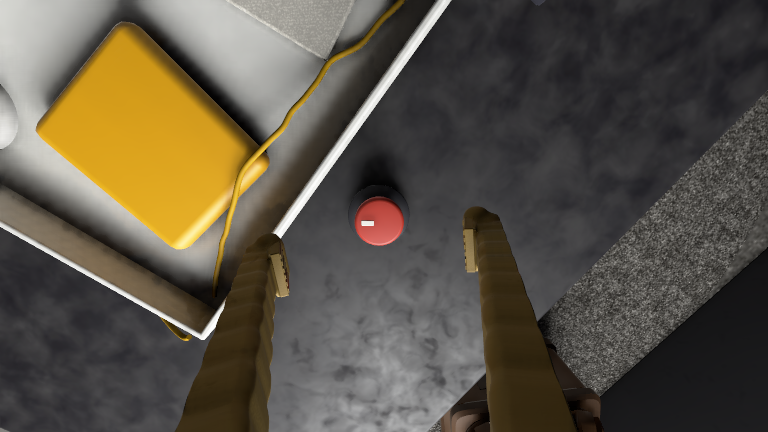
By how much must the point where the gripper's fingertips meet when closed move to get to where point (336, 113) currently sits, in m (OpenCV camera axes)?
(-0.046, -0.137, 0.088)

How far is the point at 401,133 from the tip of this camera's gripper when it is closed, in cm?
15.8

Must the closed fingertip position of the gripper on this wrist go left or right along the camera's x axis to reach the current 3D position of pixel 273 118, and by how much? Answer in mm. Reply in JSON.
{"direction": "left", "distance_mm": 117}

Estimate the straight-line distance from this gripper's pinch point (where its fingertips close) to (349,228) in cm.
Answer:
13.3

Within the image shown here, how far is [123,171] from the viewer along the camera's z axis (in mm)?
301

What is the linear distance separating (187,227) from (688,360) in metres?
1.833

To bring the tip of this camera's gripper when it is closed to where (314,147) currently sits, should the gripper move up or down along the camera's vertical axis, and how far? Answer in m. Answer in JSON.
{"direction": "up", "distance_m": 0.101}

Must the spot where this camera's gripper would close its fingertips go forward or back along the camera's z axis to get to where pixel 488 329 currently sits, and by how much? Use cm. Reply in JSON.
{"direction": "back", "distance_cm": 13.4}

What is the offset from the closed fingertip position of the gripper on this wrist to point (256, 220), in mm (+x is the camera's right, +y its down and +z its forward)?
(-148, -17, 115)

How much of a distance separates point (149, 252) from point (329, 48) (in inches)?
12.85

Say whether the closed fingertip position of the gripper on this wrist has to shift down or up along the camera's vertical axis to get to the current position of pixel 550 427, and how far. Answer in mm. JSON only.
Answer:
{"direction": "down", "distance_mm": 24}

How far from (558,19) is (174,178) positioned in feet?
1.473

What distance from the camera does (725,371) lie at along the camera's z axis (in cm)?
109.0

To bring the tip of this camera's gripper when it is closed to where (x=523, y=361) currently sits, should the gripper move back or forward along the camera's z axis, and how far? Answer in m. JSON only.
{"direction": "back", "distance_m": 0.152}

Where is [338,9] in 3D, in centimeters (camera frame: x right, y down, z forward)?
(-4.6, -21.0, 29.0)

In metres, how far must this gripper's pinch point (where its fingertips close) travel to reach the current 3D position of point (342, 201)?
0.133

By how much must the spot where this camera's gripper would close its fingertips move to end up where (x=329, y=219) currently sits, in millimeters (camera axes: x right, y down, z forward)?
(-61, -18, 124)

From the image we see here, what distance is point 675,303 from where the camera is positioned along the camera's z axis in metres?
1.264

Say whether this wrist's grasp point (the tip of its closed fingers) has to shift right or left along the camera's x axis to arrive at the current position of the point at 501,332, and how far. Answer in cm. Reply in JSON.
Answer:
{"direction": "right", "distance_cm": 4.5}

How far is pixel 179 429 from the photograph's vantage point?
7.3cm
